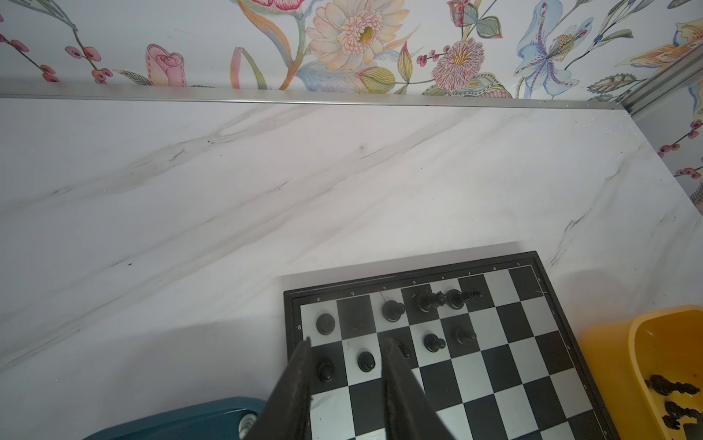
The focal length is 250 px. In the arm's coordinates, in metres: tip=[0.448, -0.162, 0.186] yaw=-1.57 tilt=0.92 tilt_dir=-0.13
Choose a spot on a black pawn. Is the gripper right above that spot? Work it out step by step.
Black pawn: at (366, 361)
Spot straight below the gripper: (315, 347)
Gap right in the picture ≈ 0.047 m
Gap up in the picture ≈ -0.012 m
Picture right, in the arm's axes = (cos(yaw), sin(yaw)) = (cos(-1.57), sin(-1.57)) = (0.001, -1.000)
Picture up, in the arm's axes = (-sin(yaw), cos(yaw)) = (1.000, 0.001)
Move = gap right × picture right + gap up × picture up = 0.047 × (0.001, -1.000) + (-0.012) × (1.000, 0.001) = (-0.012, -0.047) m
Goal = tip + move = (0.448, -0.162) + (-0.012, -0.047) = (0.436, -0.209) m
Distance to move = √((-0.012)² + (-0.047)²) = 0.049 m
Lined up (within 0.02 m)? 0.049 ≥ 0.02, so no
